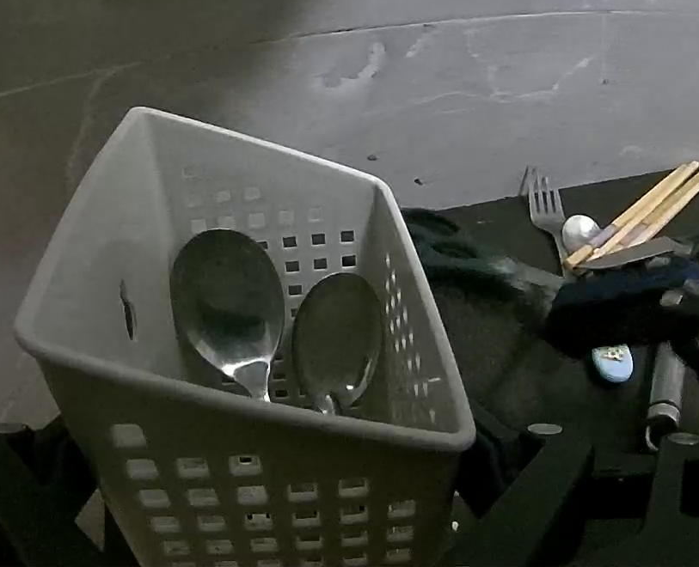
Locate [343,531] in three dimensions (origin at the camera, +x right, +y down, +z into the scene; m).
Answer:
(0.000, 0.050, 0.123)

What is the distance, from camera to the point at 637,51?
44.0 centimetres

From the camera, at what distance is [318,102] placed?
40.2 cm

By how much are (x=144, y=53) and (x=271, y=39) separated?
78 mm

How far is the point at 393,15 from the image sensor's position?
0.382 m

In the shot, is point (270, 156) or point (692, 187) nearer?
point (270, 156)

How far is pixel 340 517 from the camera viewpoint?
4.73 inches

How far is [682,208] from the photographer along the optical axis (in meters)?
0.449

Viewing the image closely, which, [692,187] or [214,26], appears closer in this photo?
[214,26]

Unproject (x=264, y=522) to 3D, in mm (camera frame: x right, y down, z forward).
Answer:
(-16, 47, 120)

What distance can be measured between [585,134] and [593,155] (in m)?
0.021

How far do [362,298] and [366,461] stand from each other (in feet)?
0.284

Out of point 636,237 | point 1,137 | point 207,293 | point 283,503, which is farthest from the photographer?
point 636,237

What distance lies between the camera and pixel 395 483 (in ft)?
0.375

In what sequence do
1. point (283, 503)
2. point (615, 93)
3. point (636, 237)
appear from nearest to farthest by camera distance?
point (283, 503), point (636, 237), point (615, 93)

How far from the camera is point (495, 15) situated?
0.399 metres

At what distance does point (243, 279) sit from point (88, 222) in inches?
2.62

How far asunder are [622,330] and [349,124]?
0.903 feet

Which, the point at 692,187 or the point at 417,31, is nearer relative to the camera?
the point at 417,31

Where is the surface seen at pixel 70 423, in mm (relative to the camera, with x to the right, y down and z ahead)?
(-48, 25, 102)

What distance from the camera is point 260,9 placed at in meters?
0.359

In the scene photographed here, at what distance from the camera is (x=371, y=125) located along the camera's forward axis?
0.421 metres

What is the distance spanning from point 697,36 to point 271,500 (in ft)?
1.666
